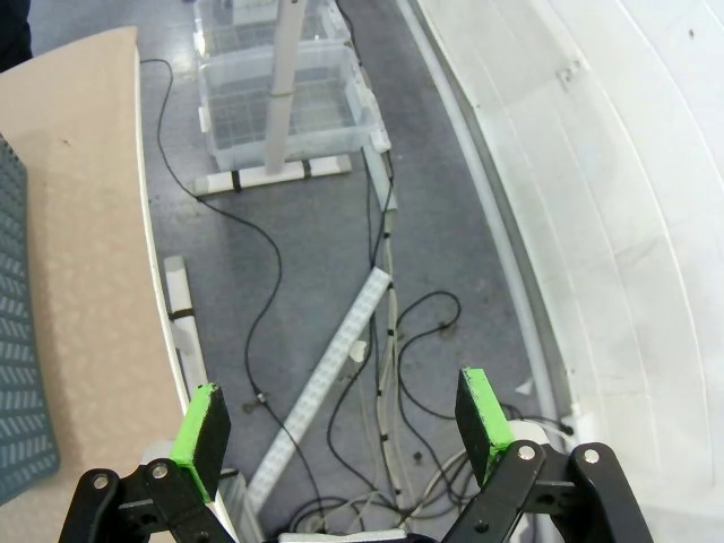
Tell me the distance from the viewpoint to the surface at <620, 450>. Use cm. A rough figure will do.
102

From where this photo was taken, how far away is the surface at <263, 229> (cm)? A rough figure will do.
122

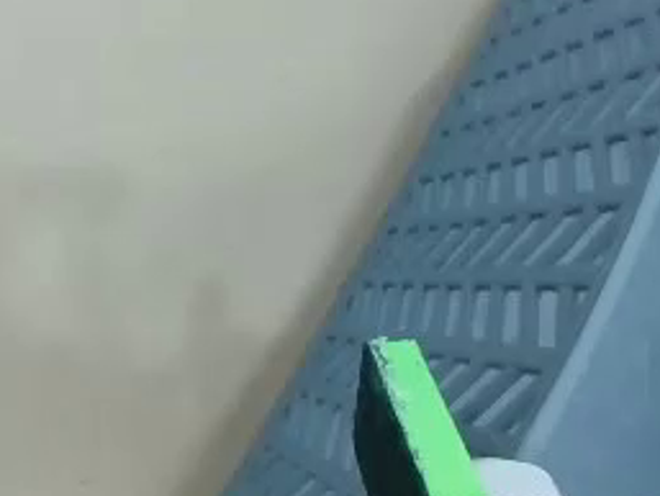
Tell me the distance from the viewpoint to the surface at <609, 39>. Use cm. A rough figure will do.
21

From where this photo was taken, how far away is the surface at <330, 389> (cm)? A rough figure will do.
24

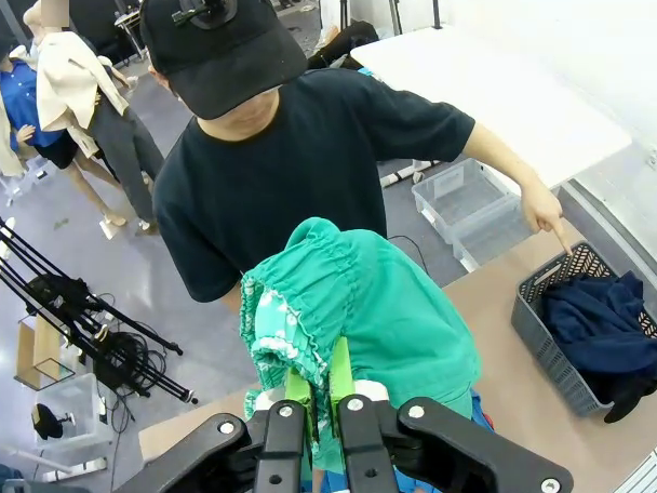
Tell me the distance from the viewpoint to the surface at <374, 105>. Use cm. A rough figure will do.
65

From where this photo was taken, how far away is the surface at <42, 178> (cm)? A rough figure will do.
361

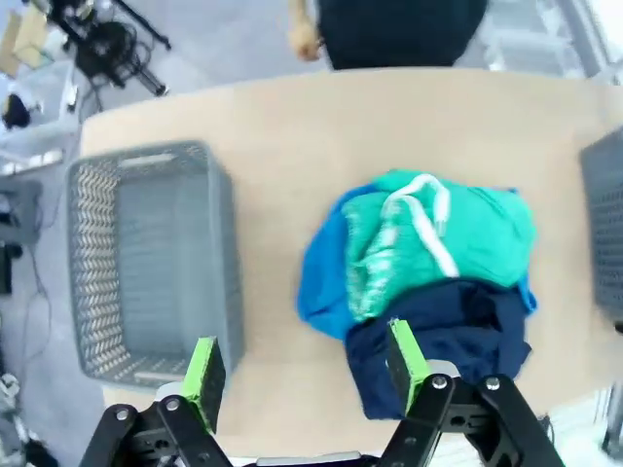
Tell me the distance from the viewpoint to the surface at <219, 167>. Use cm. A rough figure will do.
40

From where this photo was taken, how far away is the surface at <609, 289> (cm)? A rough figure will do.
43

